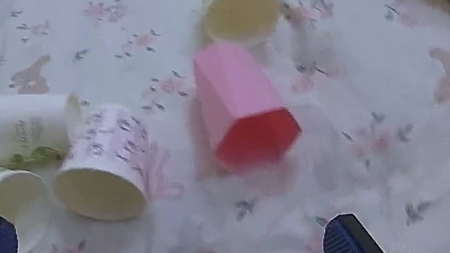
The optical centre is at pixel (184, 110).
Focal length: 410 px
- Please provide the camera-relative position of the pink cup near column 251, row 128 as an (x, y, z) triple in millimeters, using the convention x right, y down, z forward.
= 56, 14, 277
